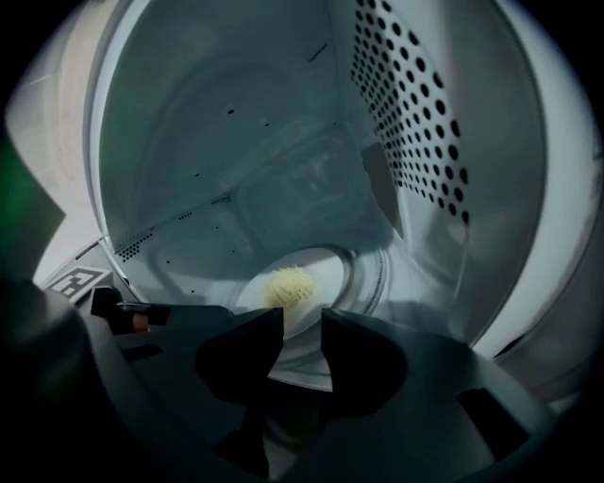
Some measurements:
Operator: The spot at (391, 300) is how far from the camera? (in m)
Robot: 0.103
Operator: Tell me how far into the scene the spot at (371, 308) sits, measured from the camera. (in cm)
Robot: 10.9
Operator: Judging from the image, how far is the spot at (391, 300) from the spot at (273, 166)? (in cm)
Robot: 27.3
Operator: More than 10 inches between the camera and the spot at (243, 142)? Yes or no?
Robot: No.
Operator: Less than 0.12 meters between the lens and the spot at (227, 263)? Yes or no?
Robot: No.
